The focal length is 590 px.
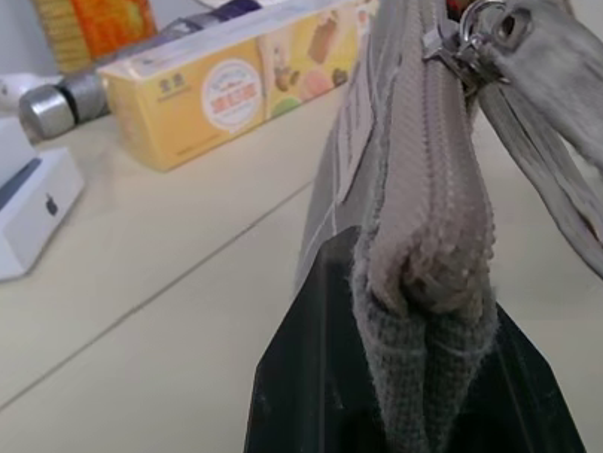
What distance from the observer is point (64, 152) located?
36.1 centimetres

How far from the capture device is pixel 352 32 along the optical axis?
0.447m

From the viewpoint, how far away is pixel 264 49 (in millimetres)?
398

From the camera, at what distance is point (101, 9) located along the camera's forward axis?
1.666 feet

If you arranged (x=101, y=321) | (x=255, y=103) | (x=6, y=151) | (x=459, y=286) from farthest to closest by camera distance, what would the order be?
1. (x=255, y=103)
2. (x=6, y=151)
3. (x=101, y=321)
4. (x=459, y=286)

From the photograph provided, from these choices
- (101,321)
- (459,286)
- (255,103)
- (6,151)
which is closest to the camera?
(459,286)

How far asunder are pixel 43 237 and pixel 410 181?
0.973 feet

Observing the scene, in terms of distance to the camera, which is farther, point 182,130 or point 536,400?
point 182,130

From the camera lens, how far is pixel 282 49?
408mm

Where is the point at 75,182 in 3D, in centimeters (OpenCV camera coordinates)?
(-13.8, -2.7, 36.4)

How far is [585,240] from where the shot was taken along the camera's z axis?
0.288ft

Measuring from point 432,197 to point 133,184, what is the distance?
335 mm

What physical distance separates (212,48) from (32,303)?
19.2cm

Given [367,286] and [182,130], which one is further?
[182,130]

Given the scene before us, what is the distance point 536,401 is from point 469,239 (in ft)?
0.066

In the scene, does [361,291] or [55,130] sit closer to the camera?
[361,291]

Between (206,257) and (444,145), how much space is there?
0.749 ft

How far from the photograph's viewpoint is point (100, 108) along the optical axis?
1.565 feet

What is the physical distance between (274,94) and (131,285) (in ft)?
0.633

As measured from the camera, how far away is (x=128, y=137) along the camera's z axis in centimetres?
38.7

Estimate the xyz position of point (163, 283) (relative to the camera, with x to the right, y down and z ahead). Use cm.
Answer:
(-6.3, 2.6, 27.2)

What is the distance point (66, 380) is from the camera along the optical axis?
0.228m

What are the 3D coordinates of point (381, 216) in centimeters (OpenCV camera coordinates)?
(0.8, -0.1, 6.2)
